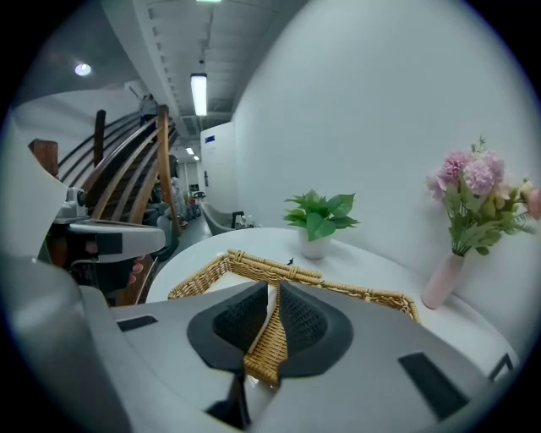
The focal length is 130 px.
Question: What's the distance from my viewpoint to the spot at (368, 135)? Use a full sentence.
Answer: Measured from the camera, the spot at (368, 135) is 30.6 centimetres away.

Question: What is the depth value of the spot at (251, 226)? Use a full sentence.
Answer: The camera sees the spot at (251, 226) at a depth of 114.6 centimetres.

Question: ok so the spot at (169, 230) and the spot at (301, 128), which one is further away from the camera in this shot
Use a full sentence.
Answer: Comparing how far the spot at (169, 230) and the spot at (301, 128) are from the camera, the farther is the spot at (169, 230).

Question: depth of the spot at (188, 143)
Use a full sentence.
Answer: Judging by eye, the spot at (188, 143) is 309.5 centimetres from the camera.

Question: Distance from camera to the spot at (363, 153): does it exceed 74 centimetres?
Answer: no

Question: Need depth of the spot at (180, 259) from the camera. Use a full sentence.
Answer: The range from the camera to the spot at (180, 259) is 34.7 centimetres.

